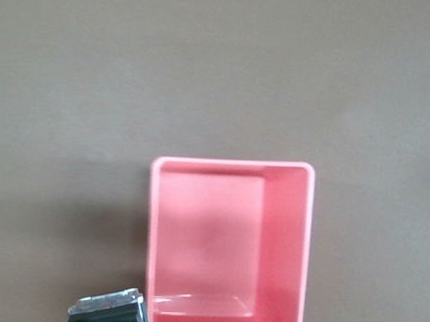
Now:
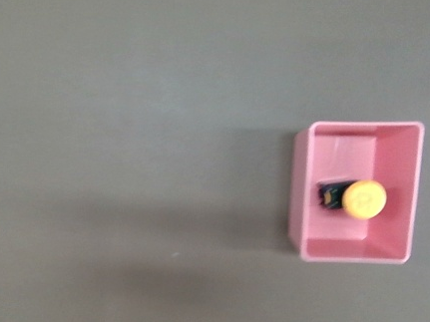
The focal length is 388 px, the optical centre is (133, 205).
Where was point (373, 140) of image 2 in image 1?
[260, 182]
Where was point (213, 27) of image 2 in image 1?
[41, 15]
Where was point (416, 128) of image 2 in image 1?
[305, 171]
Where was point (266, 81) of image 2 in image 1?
[116, 95]
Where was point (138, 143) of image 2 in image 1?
out of view
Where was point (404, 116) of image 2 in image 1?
[299, 151]
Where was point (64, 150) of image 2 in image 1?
out of view
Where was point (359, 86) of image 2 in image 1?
[241, 108]
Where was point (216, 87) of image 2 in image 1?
[47, 100]
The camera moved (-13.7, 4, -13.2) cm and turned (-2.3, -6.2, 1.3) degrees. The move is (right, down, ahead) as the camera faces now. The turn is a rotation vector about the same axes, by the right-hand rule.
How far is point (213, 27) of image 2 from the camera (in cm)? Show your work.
Same point in image 1: (41, 15)
Lens distortion: small
Corrected for the turn = (41, 15) rotated by (2.3, 6.2, -1.3) degrees = (79, 1)
Disparity in x = 79 − 213 = -134 px
Pixels from centre = 79 − 133 = -54 px
Depth = (focal length × move right − pixels from centre × move ahead) ÷ disparity = (388 × (-13.7) − (-54) × (-13.2)) ÷ (-134) = (-5315.6 − 712.8) ÷ (-134) = -6028.4 ÷ (-134) = 45.0 cm
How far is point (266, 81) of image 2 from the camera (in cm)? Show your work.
Same point in image 1: (116, 95)
Lens distortion: small
Corrected for the turn = (116, 95) rotated by (2.3, 6.2, -1.3) degrees = (155, 78)
Disparity in x = 155 − 266 = -111 px
Pixels from centre = 155 − 133 = 22 px
Depth = (focal length × move right − pixels from centre × move ahead) ÷ disparity = (388 × (-13.7) − 22 × (-13.2)) ÷ (-111) = (-5315.6 − (-290.4)) ÷ (-111) = -5025.2 ÷ (-111) = 45.3 cm
